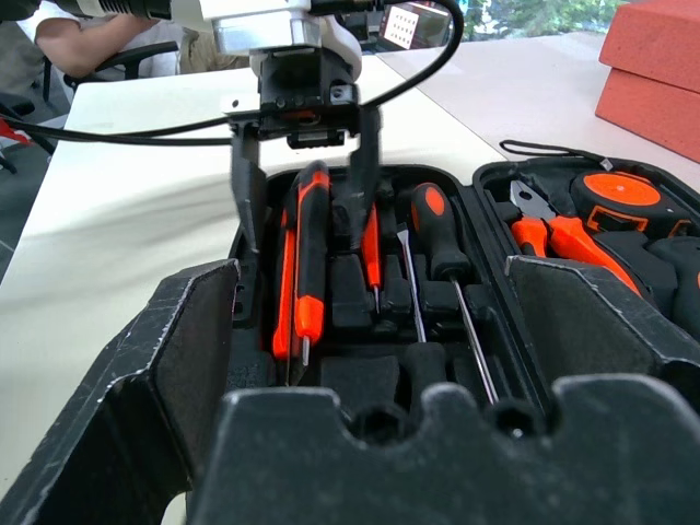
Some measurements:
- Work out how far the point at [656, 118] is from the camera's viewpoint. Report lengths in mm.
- I'd estimate 383mm.
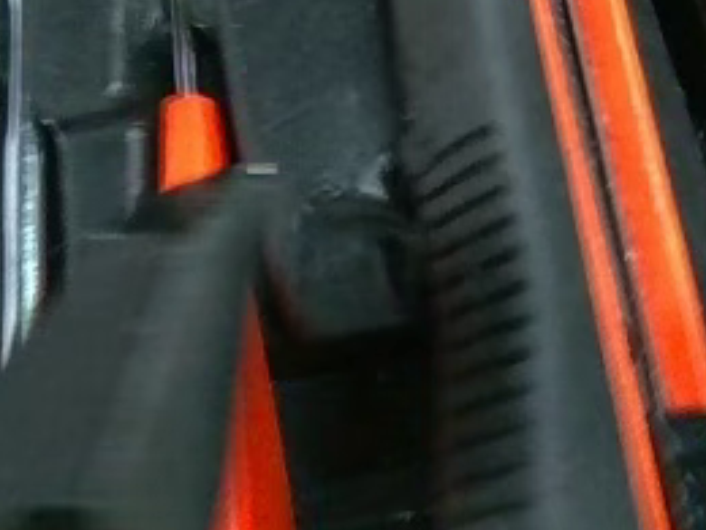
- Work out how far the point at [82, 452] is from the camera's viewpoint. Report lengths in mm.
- I'd estimate 68mm.
